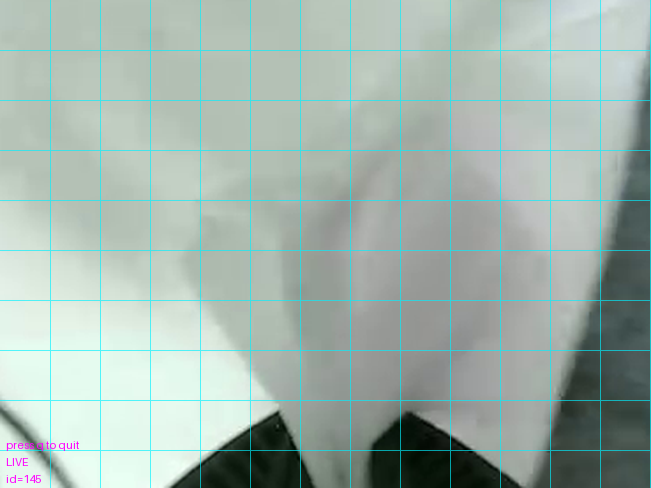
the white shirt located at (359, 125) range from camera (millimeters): 132
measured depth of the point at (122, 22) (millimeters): 147
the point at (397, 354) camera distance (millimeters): 135
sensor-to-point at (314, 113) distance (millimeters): 136
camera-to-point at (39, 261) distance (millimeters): 151
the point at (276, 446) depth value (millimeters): 119
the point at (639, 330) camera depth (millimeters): 140
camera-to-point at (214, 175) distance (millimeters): 141
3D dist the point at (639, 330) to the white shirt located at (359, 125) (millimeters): 63
